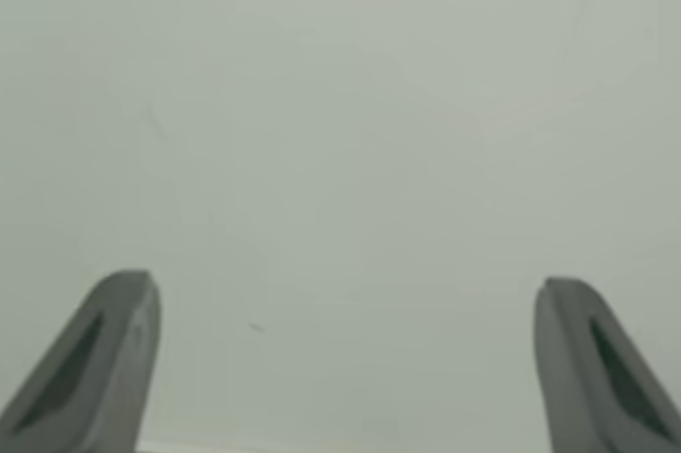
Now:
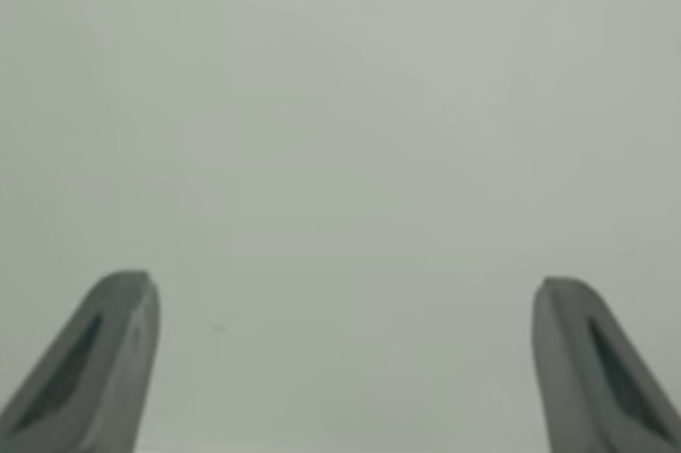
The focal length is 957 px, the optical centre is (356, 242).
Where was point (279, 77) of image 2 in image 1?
[322, 81]
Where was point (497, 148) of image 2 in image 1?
[534, 147]
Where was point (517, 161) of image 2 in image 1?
[553, 160]
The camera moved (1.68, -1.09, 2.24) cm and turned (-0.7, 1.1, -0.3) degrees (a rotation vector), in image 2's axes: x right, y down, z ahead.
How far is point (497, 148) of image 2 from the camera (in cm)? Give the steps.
Same point in image 1: (534, 147)
Lens distortion: small
With the camera's turn undone = (534, 147) rotated by (0.7, -1.1, 0.3) degrees = (516, 136)
Parallax in x = 516 − 497 = 19 px
Pixels from centre = 516 − 356 = 160 px
Depth = (focal length × move right − pixels from centre × move ahead) / parallax = (957 × 1.68 − 160 × 2.24) / 19 = (1607.76 − 358.4) / 19 = 1249.36 / 19 = 65.8 cm
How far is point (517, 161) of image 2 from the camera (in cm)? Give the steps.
Same point in image 1: (553, 160)
Lens distortion: small
With the camera's turn undone = (553, 160) rotated by (0.7, -1.1, 0.3) degrees = (535, 150)
Parallax in x = 535 − 517 = 18 px
Pixels from centre = 535 − 356 = 179 px
Depth = (focal length × move right − pixels from centre × move ahead) / parallax = (957 × 1.68 − 179 × 2.24) / 18 = (1607.76 − 400.96) / 18 = 1206.8 / 18 = 67.0 cm
